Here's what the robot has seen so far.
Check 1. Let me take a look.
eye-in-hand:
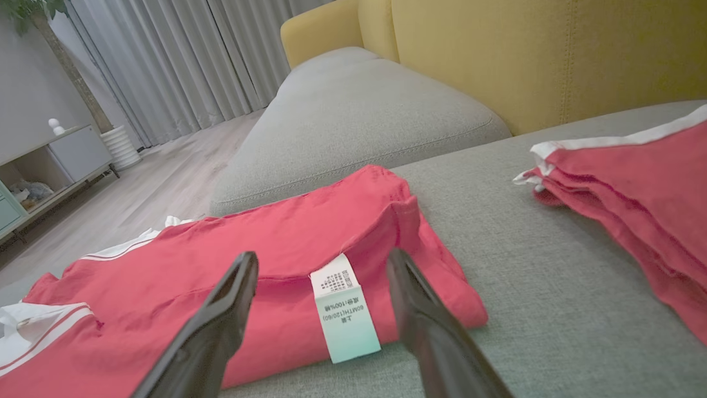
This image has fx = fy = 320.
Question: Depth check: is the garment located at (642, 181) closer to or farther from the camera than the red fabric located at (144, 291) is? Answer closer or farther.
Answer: Closer.

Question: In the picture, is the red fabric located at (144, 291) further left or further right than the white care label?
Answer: Left.

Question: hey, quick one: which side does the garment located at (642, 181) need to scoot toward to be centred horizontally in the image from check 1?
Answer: Left.

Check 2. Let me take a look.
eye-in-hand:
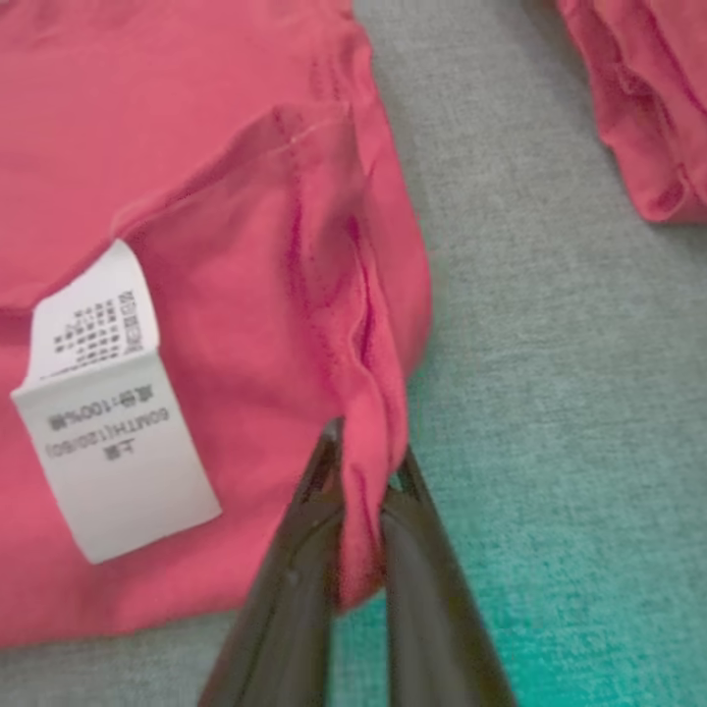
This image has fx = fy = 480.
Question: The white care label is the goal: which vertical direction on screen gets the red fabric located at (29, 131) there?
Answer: Down.

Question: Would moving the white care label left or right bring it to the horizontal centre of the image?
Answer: Right.

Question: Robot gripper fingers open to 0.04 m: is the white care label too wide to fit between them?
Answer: No.

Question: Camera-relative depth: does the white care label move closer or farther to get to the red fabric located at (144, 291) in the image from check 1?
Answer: Farther.

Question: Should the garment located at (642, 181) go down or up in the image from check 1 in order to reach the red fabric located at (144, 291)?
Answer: Down.

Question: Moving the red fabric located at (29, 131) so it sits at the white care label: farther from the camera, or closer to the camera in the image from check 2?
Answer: Closer.

